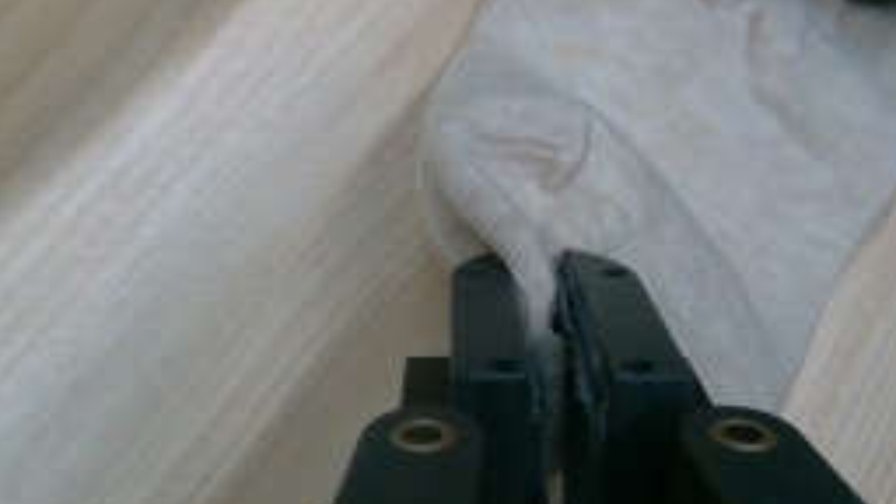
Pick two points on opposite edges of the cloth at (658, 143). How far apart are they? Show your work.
True span ≈ 8.7 cm
Opposite edges: (454, 60), (865, 228)
Span in the image = √((865 − 454)² + (228 − 60)²) = 444 px
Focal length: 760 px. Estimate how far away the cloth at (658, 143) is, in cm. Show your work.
Depth = focal length × true span / span in the image = 760 × 8.7 / 444 = 14.9 cm
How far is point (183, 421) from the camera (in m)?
0.123
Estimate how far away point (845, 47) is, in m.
0.159
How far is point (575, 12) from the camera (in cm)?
14.2
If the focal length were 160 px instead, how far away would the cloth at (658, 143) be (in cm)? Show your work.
Depth = focal length × true span / span in the image = 160 × 8.7 / 444 = 3.1 cm
